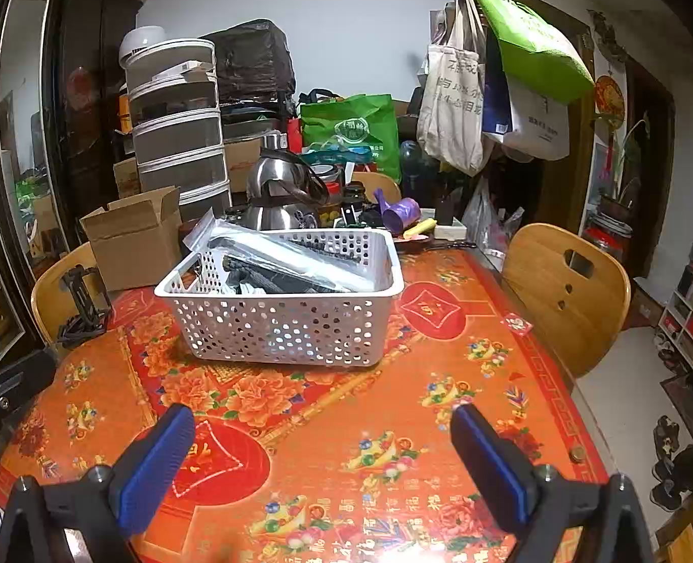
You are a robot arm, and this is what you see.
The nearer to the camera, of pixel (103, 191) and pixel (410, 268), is pixel (410, 268).
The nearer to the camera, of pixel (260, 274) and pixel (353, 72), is pixel (260, 274).
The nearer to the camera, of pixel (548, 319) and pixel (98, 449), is pixel (98, 449).
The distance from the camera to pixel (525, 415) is 11.9 inches.
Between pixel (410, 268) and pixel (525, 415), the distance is 15.1 inches.
